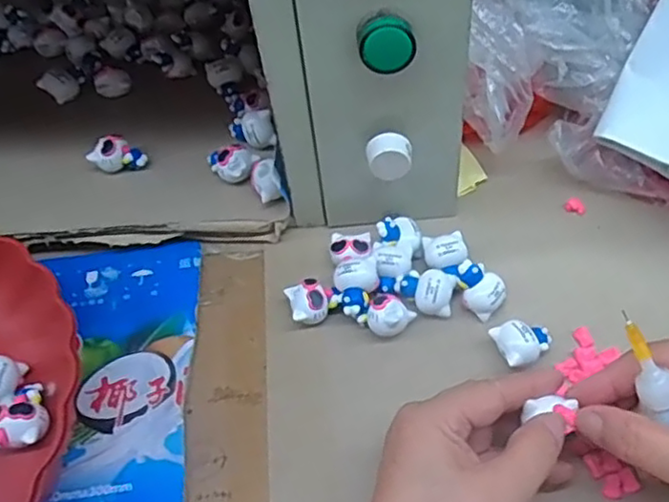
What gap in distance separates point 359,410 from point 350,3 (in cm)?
20.7

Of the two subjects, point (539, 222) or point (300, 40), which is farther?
point (539, 222)

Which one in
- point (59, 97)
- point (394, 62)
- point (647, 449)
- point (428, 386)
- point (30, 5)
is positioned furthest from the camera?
point (30, 5)

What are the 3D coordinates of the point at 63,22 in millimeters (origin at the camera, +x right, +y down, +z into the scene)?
(-217, -184, 540)

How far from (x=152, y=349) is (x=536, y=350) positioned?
216 millimetres

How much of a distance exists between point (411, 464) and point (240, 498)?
106mm

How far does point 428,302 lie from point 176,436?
0.155m

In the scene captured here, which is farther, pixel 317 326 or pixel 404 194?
pixel 404 194

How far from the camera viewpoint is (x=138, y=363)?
37.7 centimetres

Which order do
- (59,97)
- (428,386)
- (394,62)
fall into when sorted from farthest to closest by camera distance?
(59,97) → (428,386) → (394,62)

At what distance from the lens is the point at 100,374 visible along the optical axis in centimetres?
37.4

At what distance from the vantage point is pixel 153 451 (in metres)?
0.341

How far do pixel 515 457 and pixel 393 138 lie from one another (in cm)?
18.2

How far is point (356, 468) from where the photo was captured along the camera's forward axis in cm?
32.9

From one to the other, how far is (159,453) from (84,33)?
1.181 feet

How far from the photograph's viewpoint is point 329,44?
1.086 feet

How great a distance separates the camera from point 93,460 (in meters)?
0.342

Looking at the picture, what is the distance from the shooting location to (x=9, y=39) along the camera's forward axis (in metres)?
0.547

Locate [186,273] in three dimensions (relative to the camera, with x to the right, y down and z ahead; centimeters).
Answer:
(-9.2, 1.4, 41.6)

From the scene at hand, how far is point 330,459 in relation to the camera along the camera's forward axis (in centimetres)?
33.3

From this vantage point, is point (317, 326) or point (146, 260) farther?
point (146, 260)

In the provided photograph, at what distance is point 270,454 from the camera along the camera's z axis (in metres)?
0.338

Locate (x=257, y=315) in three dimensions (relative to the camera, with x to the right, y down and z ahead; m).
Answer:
(-0.046, 0.039, 0.395)
